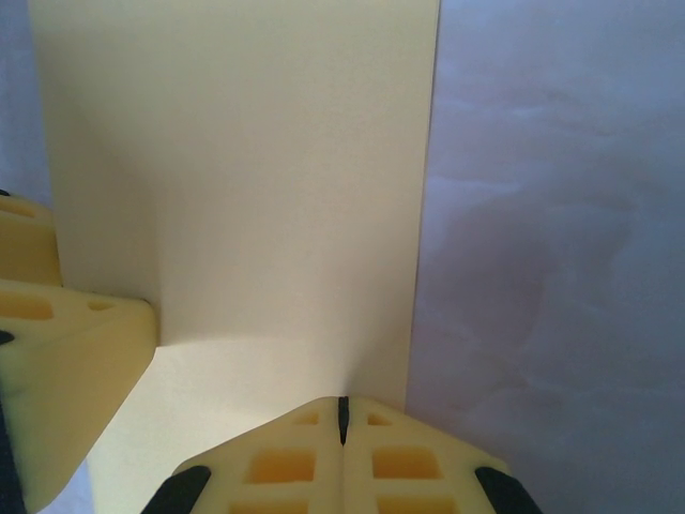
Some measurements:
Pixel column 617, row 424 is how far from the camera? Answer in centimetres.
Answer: Around 7.0 centimetres
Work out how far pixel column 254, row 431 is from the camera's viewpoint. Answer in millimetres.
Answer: Around 75 millimetres
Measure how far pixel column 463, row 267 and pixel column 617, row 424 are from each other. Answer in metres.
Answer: Around 0.036 metres
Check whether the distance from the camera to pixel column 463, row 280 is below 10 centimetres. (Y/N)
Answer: Y
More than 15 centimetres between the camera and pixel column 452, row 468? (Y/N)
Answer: N
